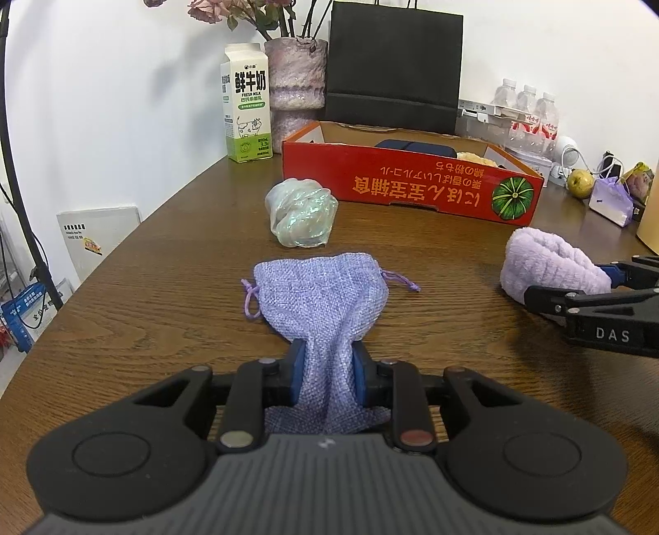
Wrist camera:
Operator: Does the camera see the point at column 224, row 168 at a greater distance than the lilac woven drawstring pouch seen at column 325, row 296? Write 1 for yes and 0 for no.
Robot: 1
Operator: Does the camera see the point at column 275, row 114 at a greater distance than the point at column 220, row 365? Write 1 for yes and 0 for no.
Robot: 1
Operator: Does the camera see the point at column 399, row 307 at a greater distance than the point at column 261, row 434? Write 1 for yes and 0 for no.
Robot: 1
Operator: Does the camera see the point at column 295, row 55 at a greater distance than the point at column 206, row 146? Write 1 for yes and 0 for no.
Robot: 0
